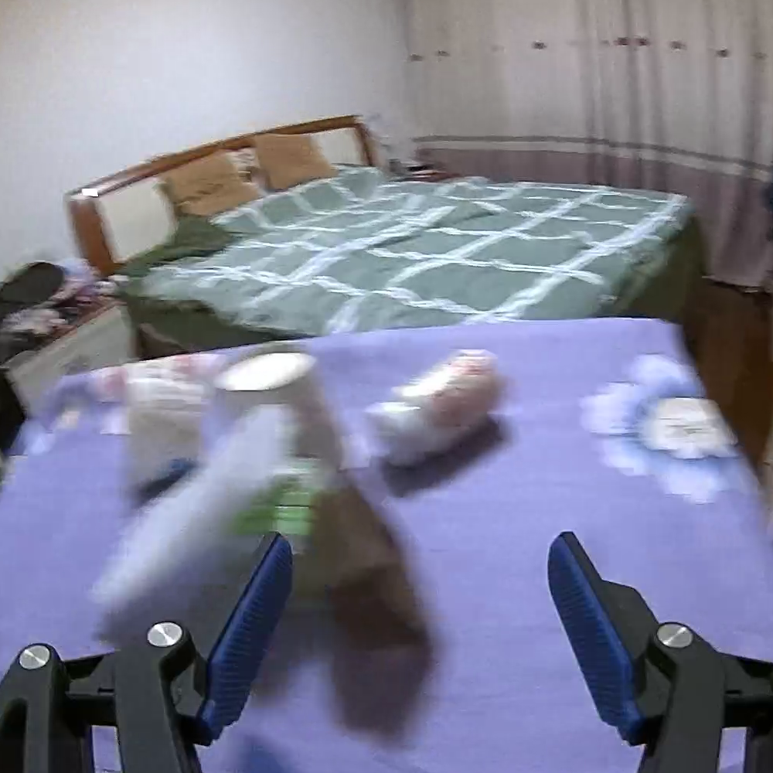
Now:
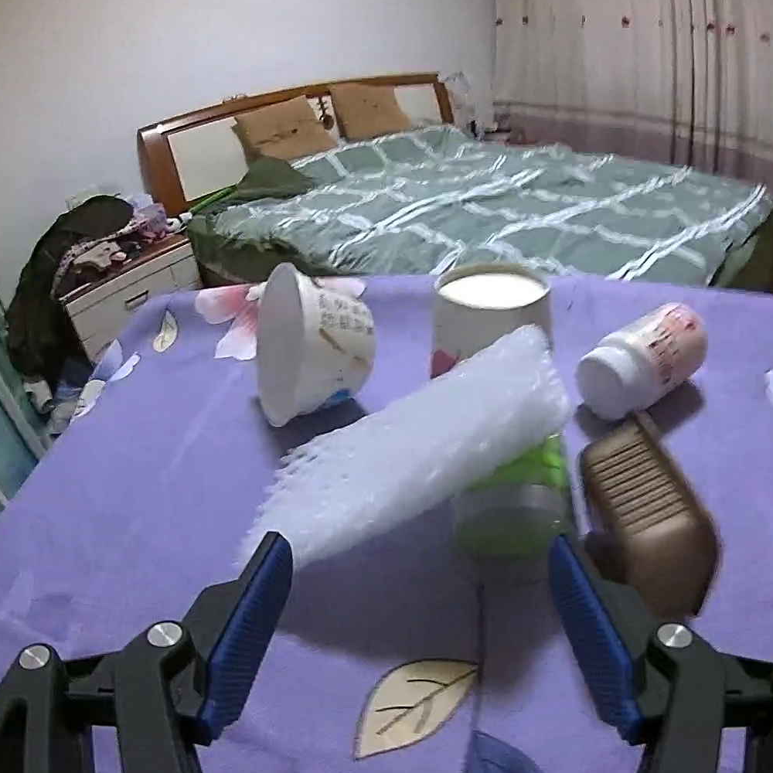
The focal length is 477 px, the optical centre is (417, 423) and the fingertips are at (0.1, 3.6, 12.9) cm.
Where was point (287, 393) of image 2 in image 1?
[140, 465]
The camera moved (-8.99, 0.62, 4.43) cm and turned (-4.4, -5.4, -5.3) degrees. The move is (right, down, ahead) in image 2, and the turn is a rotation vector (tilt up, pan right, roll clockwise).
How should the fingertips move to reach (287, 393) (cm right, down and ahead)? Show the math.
Same point in image 1: (140, 465)
Lens distortion: too large to triangulate
Depth ≈ 25.4 cm
Right of the camera ≈ -7.1 cm
Down from the camera ≈ -1.7 cm
Offset = (right, down, depth) - fingertips = (-7.1, -1.7, 25.4) - (0.1, 3.6, 12.9) = (-7.2, -5.3, 12.5) cm
Between the fingers? no
